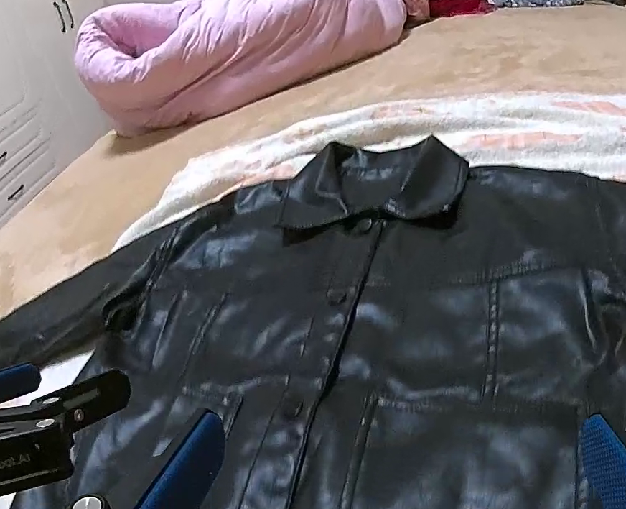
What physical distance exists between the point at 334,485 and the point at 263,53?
985 mm

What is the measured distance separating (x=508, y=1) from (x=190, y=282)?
1674 millimetres

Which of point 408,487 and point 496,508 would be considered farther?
point 408,487

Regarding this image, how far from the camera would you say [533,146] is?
0.455 meters

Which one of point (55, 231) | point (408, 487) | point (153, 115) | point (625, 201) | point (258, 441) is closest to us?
point (408, 487)

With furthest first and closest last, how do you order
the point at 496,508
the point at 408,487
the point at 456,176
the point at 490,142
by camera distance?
the point at 490,142 > the point at 456,176 > the point at 408,487 > the point at 496,508

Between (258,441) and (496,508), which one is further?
(258,441)

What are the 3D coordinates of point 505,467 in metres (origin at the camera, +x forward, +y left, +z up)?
(0.193, -0.096, -0.110)

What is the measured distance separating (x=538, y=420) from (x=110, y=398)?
0.713 feet

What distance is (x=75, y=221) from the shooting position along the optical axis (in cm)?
80.7

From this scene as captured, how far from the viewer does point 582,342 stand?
0.761 ft

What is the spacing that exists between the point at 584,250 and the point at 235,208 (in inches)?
14.46

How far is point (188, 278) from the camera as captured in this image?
43.9 cm

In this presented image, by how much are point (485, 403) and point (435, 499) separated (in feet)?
0.219

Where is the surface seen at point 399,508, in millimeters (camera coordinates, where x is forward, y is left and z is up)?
(196, -40, -129)

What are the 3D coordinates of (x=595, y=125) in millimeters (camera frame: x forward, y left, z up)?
(473, -356, 179)

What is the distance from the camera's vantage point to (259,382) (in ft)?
1.005

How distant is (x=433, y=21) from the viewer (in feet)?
4.562

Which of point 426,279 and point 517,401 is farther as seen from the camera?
point 426,279

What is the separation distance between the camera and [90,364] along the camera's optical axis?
14.76 inches

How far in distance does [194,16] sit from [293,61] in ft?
0.917

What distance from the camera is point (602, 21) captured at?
1.035 m

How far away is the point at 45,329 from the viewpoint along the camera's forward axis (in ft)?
1.529
